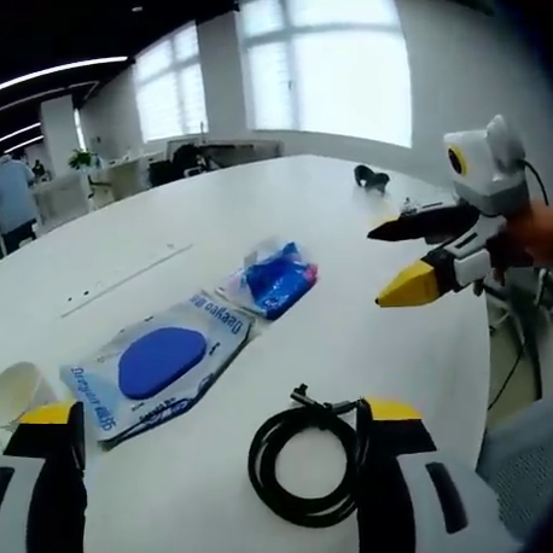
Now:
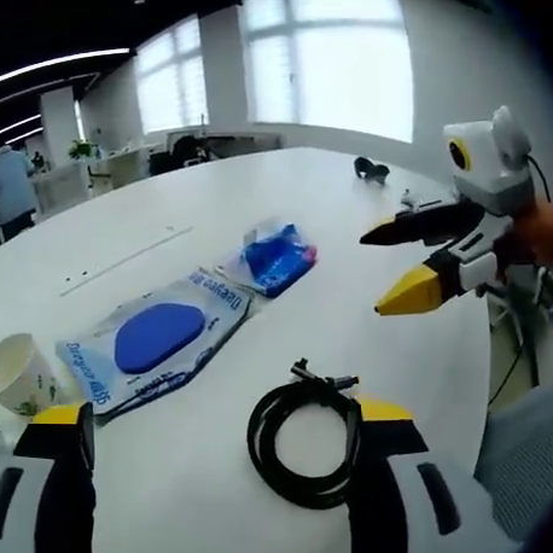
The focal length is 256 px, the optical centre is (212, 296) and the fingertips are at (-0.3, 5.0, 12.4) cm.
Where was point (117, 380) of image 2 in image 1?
[122, 407]
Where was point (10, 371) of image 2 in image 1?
[17, 400]
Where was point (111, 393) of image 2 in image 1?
[116, 419]
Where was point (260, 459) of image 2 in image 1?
[260, 482]
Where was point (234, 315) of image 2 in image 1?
[235, 340]
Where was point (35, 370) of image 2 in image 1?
[42, 397]
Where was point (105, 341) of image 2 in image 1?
[109, 366]
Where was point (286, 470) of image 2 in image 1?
[286, 492]
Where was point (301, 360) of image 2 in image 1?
[300, 386]
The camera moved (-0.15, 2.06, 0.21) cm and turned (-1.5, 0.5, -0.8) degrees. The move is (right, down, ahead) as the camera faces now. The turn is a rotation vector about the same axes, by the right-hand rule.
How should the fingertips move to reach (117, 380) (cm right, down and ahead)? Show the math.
Same point in image 1: (122, 407)
Lens distortion: too large to triangulate
Depth ≈ 23.3 cm
Right of the camera ≈ -9.4 cm
Down from the camera ≈ 8.4 cm
Offset = (right, down, depth) − fingertips = (-9.4, 8.4, 23.3) − (-0.3, 5.0, 12.4) = (-9.1, 3.4, 10.9) cm
If I closed now, would that point be between the fingertips? no
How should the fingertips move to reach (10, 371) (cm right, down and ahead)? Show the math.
Same point in image 1: (17, 400)
Lens distortion: too large to triangulate
Depth ≈ 18.2 cm
Right of the camera ≈ -19.5 cm
Down from the camera ≈ 7.2 cm
Offset = (right, down, depth) − fingertips = (-19.5, 7.2, 18.2) − (-0.3, 5.0, 12.4) = (-19.2, 2.2, 5.8) cm
If I closed now, would that point be between the fingertips? no
